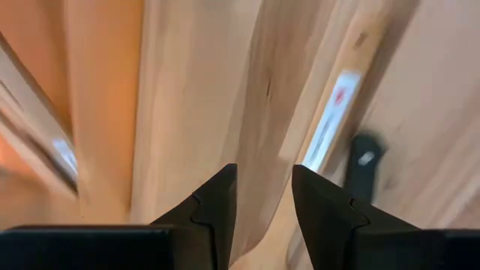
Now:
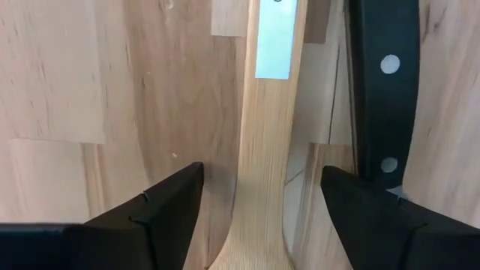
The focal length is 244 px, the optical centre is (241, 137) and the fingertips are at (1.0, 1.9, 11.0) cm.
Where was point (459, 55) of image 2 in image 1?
[402, 200]
